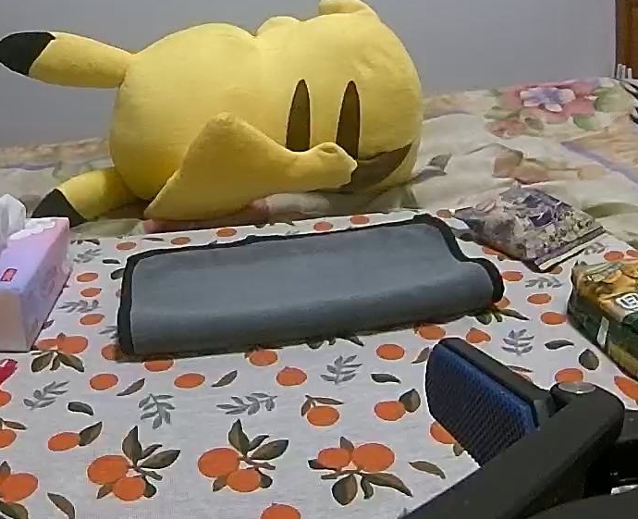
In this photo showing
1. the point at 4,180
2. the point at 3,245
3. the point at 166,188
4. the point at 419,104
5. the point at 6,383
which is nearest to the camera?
the point at 6,383

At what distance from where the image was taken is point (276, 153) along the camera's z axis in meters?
0.726

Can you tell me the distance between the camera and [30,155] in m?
1.042

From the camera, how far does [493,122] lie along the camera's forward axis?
111.1 cm

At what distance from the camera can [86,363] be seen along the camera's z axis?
1.578ft

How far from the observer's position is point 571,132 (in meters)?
1.065

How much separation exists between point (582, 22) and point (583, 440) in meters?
2.138

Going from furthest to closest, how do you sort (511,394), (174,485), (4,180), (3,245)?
(4,180) → (3,245) → (174,485) → (511,394)

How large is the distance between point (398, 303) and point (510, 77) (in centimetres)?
162.7

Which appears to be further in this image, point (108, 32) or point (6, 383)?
point (108, 32)

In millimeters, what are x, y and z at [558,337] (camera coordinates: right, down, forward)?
(182, 61, 498)

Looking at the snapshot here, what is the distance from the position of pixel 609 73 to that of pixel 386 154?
5.084 ft

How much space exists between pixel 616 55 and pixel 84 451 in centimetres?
208.7

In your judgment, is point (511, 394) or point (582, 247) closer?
point (511, 394)

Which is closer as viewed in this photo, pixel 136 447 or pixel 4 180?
pixel 136 447

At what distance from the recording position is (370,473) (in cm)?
37.7

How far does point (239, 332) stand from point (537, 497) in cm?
43.4

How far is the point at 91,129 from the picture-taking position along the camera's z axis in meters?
1.791

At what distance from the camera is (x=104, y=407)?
43.3cm

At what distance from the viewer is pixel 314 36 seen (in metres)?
0.805

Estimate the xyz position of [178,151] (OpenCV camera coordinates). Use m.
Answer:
(-0.154, -0.119, 0.744)

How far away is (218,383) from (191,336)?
0.047 m

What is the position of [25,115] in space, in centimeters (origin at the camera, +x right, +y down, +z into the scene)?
(-80.1, -39.0, 173.8)
